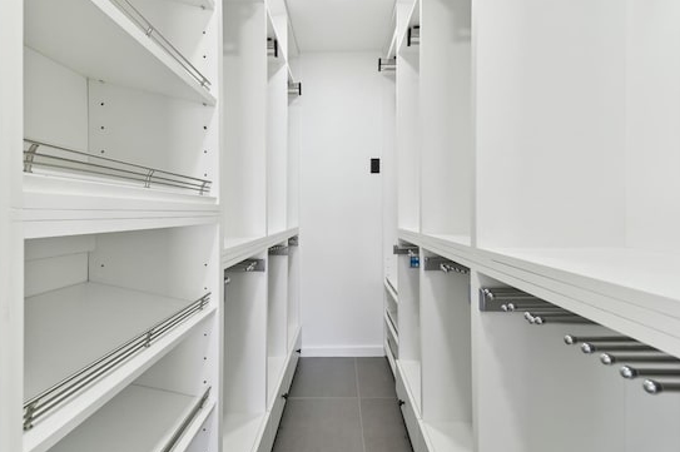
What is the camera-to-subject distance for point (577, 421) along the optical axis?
94cm

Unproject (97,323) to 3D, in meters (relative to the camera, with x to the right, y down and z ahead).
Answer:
(-0.54, 0.22, 0.92)

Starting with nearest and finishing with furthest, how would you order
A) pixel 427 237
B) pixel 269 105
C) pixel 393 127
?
pixel 427 237 → pixel 269 105 → pixel 393 127

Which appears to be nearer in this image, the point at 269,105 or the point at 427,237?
the point at 427,237

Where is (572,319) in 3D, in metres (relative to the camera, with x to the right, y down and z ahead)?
(0.48, 0.19, 0.80)

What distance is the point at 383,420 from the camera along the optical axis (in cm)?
218

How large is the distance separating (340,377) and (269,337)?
59cm

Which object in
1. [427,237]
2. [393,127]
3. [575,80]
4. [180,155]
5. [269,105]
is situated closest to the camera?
[575,80]

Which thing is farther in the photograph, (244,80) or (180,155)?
(244,80)

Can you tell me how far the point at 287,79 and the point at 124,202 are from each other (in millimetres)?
2080

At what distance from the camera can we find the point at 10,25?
0.42m

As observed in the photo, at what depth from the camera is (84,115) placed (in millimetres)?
1124

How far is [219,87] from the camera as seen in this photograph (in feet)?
3.69

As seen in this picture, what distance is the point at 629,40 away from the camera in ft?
3.08

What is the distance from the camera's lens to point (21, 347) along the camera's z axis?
448 mm

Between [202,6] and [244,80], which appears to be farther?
[244,80]

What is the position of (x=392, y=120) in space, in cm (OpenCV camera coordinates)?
(42, -83, 311)

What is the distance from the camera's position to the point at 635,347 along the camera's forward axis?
603 mm

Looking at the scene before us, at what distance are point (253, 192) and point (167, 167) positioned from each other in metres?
0.68

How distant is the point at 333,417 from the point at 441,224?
4.19ft

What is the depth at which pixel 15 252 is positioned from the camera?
1.43ft

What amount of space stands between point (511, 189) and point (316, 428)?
1700 mm

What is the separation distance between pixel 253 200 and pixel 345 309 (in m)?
1.64
